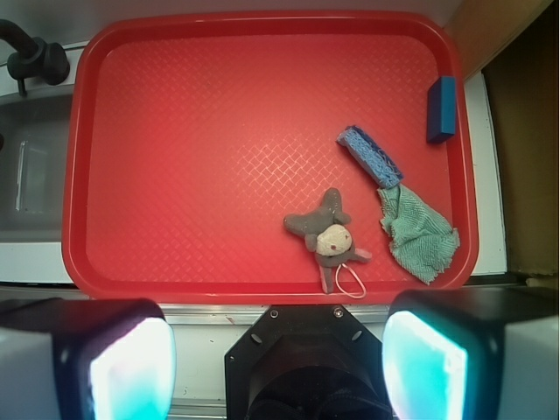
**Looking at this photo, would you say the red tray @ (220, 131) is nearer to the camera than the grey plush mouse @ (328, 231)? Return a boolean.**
False

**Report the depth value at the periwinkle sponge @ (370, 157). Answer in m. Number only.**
0.281

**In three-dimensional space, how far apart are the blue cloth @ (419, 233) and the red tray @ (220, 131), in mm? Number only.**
230

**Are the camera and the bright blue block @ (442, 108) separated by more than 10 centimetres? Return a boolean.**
True

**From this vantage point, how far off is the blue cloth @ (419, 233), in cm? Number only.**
27.6

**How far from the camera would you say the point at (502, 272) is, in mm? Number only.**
293

